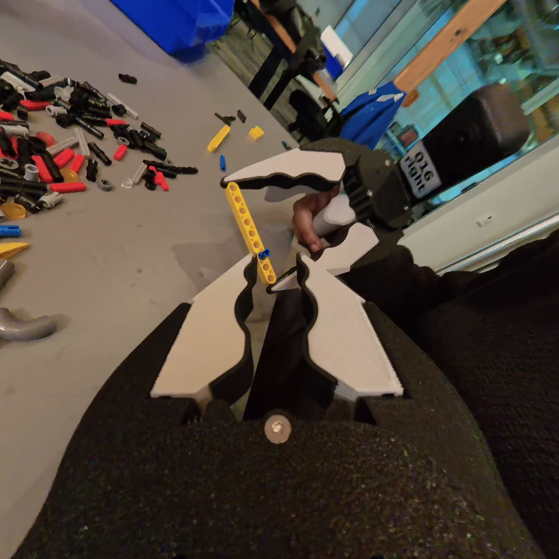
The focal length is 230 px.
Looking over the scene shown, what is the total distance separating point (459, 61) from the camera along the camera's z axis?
413.5 cm

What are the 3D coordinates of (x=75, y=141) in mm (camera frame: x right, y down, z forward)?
(-131, -89, 150)

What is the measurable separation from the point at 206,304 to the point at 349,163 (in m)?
0.170

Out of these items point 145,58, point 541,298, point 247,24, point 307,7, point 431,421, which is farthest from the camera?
point 307,7

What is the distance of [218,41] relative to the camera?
4.998ft

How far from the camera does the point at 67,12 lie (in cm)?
21.4

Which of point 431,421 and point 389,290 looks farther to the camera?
point 389,290

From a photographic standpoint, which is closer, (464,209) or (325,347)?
(325,347)

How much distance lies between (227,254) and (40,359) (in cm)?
12.8

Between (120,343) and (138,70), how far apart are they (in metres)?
0.287

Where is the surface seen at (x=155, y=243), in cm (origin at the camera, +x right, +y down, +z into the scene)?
(-8.4, -2.4, 15.8)

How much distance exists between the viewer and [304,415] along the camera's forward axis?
0.614ft

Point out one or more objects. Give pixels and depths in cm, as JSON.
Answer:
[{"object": "blue bin", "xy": [178, 24], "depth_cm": 28.0}]

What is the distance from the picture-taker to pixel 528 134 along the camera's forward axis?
0.448 ft

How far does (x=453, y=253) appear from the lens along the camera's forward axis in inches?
103.54

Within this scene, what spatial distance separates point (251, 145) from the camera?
340 millimetres

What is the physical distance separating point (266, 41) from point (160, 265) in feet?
21.038

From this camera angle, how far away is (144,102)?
22.4 centimetres
